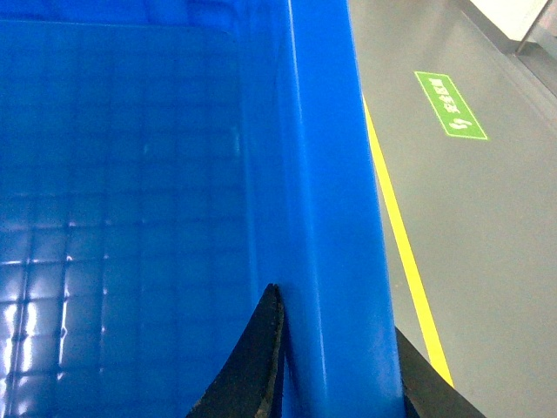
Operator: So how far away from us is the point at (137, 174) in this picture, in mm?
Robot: It's 226 mm away.
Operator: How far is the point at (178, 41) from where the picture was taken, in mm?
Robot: 253 mm, roughly.
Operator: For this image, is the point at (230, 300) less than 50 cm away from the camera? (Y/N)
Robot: Y
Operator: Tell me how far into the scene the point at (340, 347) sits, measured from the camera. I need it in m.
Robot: It's 0.064 m away.
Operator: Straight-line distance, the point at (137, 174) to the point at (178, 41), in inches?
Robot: approx 4.2 in
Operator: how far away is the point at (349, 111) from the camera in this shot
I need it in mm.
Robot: It's 73 mm away.
